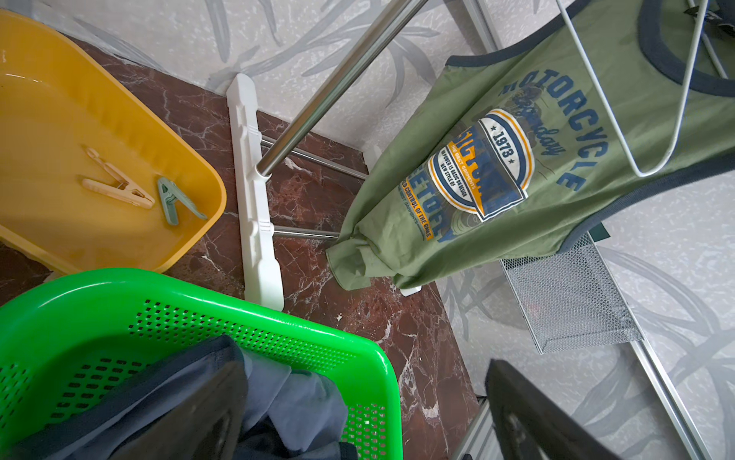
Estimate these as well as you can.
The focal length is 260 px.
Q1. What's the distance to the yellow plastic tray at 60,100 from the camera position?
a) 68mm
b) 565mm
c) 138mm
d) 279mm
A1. d) 279mm

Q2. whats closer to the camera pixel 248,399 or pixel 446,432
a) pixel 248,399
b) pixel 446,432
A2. a) pixel 248,399

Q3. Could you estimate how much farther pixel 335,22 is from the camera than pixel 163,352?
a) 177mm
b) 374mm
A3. a) 177mm

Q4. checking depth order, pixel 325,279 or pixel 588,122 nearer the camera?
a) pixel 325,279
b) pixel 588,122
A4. b) pixel 588,122

